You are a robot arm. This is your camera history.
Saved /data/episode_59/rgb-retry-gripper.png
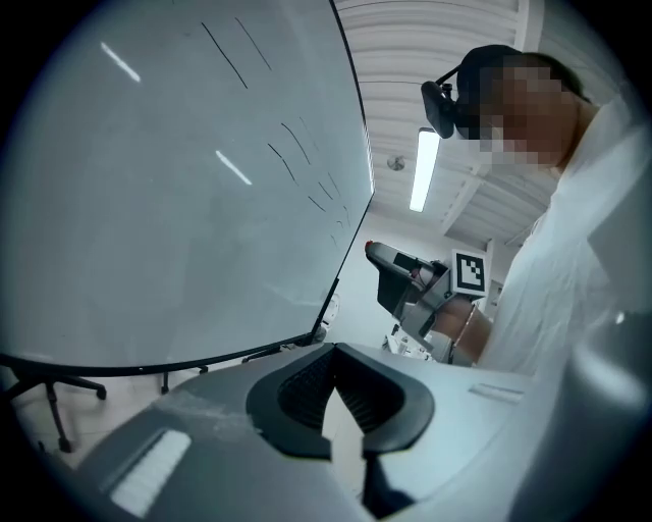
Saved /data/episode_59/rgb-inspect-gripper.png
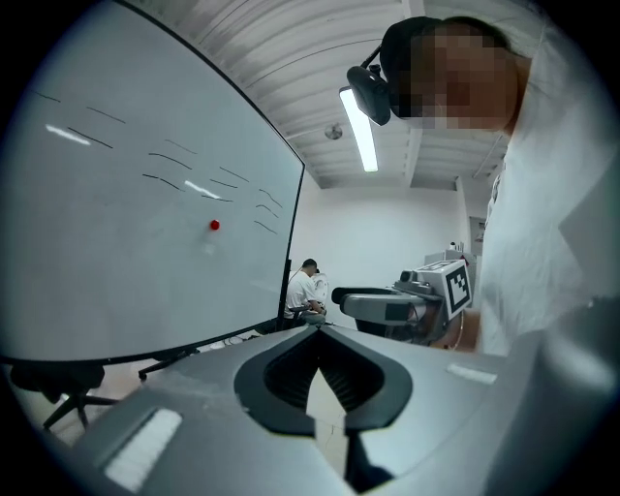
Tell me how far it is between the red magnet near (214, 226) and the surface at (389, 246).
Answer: ~2.527 m
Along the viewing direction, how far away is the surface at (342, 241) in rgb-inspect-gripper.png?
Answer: ~2.641 m
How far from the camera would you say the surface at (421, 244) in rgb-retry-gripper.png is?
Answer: ~2.654 m
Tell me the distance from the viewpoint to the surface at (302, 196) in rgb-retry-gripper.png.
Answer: ~0.361 m
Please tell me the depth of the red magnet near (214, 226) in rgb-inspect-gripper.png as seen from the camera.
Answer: ~0.413 m
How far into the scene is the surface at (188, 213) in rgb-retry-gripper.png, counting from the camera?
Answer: ~0.164 m
